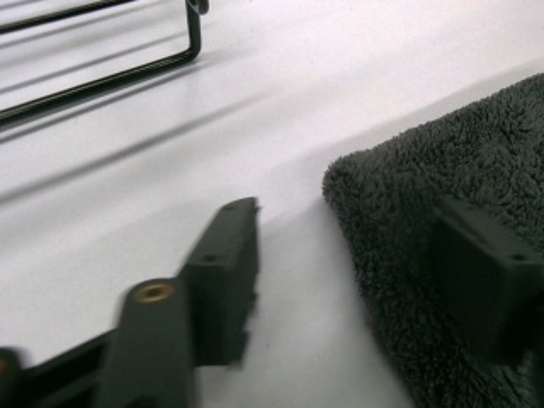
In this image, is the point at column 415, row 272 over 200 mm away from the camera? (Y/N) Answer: N
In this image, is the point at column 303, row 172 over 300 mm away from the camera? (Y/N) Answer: N
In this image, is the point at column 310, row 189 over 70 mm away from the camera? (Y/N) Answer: Y
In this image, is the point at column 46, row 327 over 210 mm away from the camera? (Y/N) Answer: N
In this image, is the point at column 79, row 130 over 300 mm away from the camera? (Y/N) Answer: N
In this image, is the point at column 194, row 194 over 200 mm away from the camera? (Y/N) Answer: N
